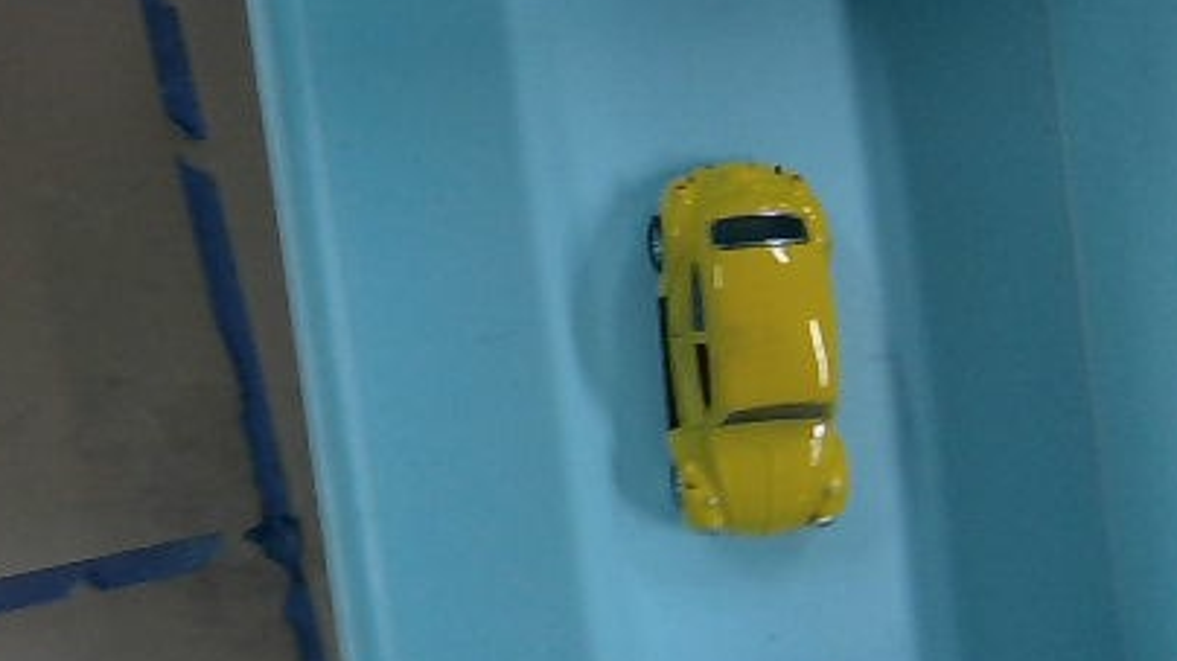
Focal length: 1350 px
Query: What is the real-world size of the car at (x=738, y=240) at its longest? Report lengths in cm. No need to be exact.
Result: I'd say 10 cm.
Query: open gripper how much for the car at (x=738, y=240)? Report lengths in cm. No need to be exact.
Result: Maybe 5 cm.
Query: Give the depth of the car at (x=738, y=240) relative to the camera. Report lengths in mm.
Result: It's about 360 mm away.
